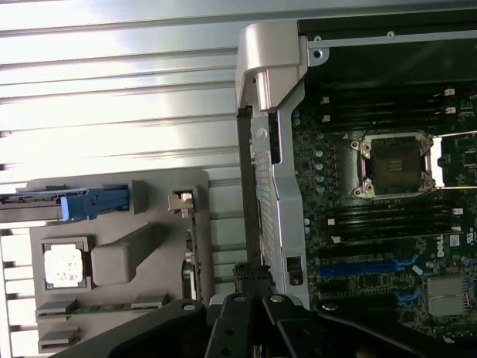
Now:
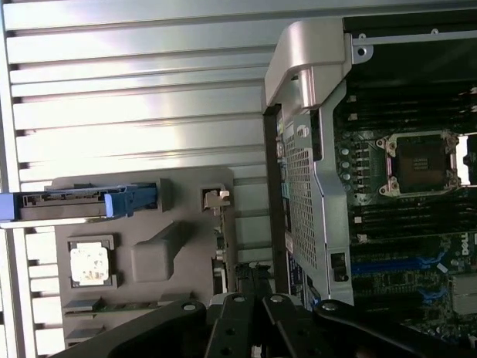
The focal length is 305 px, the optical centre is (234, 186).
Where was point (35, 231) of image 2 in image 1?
[11, 233]
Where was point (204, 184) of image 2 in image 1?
[177, 185]
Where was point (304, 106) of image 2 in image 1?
[261, 109]
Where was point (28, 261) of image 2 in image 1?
[4, 263]
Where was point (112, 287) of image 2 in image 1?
[86, 289]
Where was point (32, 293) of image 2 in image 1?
[7, 295]
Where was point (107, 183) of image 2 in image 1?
[80, 185]
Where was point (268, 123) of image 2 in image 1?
[242, 124]
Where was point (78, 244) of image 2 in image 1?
[52, 246]
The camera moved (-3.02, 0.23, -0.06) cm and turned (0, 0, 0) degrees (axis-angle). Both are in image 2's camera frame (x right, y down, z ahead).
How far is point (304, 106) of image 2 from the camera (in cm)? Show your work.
Match in image 1: (261, 109)
Lens distortion: small
Corrected for the turn = (261, 109) rotated by (0, 0, 0) degrees = (261, 109)
Parallax in x = 261 - 304 = -43 px
Pixels from centre = 261 - 234 = 27 px
Depth = (focal length × move right - pixels from centre × move ahead) / parallax = (305 × (-3.02) - 27 × (-0.06)) / (-43) = (-921.1 - (-1.62)) / (-43) = -919.48 / (-43) = 21.4 cm
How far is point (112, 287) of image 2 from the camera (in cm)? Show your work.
Match in image 1: (86, 289)
Lens distortion: small
Corrected for the turn = (86, 289) rotated by (0, 0, 0) degrees = (86, 289)
Parallax in x = 86 - 112 = -26 px
Pixels from centre = 86 - 234 = -148 px
Depth = (focal length × move right - pixels from centre × move ahead) / parallax = (305 × (-3.02) - (-148) × (-0.06)) / (-26) = (-921.1 - 8.88) / (-26) = -929.98 / (-26) = 35.8 cm
